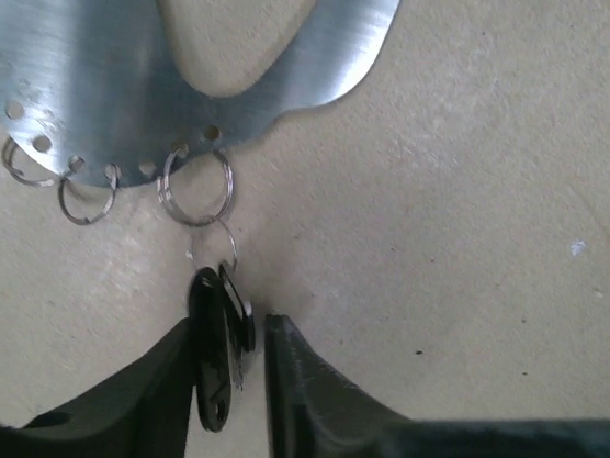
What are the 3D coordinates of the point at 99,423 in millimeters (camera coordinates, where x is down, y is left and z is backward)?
(28, 30, -64)

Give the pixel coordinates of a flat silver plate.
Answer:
(75,65)

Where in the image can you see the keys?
[212, 350]

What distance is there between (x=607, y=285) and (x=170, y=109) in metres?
0.156

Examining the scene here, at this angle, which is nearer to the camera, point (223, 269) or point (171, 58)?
point (171, 58)

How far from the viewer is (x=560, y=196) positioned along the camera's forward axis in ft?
0.514

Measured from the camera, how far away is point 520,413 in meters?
0.182

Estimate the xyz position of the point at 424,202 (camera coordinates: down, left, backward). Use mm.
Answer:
(-8, -36, -151)

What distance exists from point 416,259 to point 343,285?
0.081 feet

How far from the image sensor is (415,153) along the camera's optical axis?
5.73 inches

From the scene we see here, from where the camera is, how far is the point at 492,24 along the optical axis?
0.138 m

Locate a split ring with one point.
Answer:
(199, 186)

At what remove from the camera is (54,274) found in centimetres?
14.0

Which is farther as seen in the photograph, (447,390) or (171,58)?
(447,390)

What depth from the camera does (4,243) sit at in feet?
0.442

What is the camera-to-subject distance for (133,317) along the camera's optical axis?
5.83 inches

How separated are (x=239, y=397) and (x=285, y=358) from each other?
0.067 metres

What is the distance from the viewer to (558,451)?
0.034 meters

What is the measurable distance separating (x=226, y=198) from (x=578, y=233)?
11.5 cm

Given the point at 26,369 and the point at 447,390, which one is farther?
the point at 447,390
